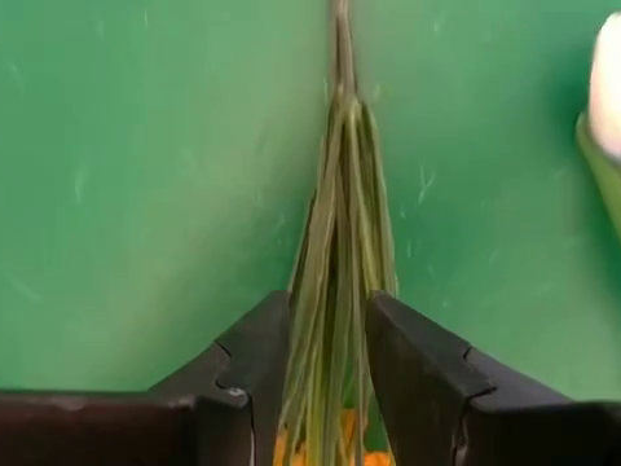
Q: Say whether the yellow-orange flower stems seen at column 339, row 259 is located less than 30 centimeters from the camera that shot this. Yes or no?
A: yes
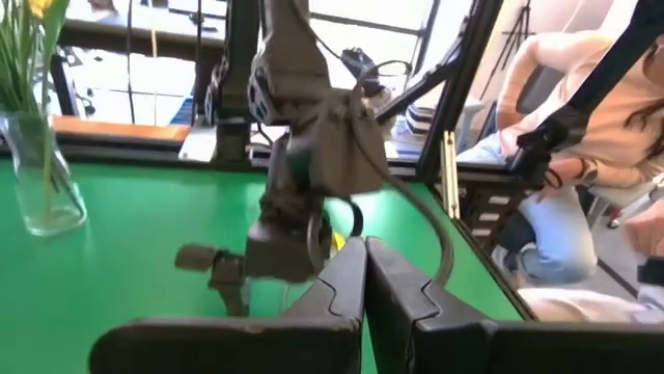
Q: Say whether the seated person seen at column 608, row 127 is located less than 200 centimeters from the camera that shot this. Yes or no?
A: yes
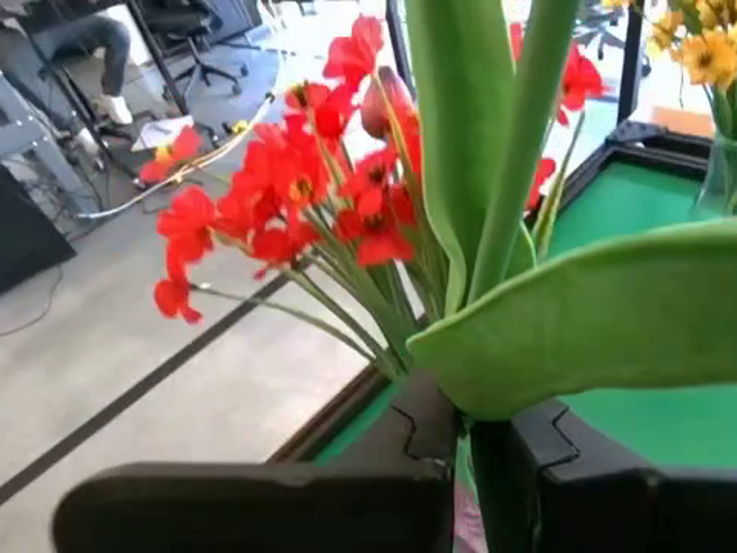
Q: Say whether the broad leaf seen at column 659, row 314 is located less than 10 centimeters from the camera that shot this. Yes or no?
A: yes
